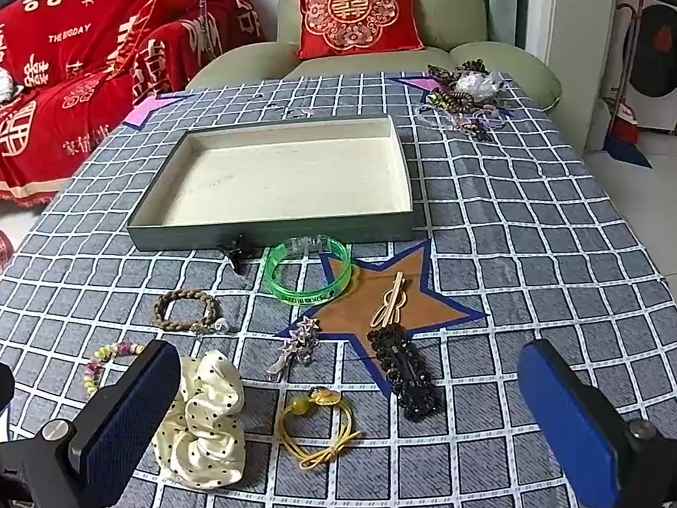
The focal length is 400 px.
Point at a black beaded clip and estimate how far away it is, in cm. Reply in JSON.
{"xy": [407, 372], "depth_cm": 27.2}
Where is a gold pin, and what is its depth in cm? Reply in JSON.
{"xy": [391, 300], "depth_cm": 32.6}
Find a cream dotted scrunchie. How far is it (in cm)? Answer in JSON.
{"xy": [202, 421], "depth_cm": 21.4}
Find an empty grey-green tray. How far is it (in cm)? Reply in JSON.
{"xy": [267, 235], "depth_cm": 37.4}
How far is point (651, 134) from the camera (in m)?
1.686
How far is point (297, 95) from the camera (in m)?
0.673
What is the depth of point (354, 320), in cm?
31.6
